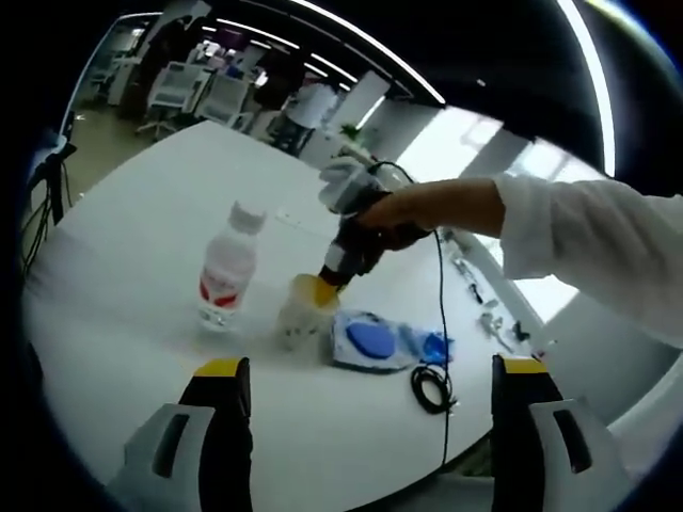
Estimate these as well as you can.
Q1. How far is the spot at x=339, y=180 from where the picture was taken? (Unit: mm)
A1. Looks like 273 millimeters.

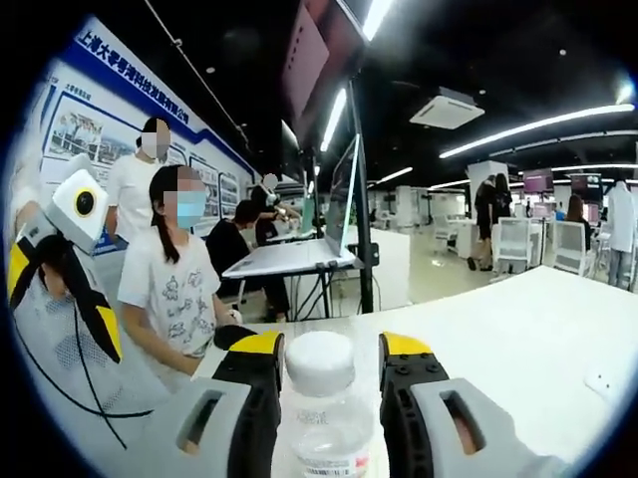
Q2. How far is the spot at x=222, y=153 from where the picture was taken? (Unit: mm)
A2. Looks like 3160 millimeters.

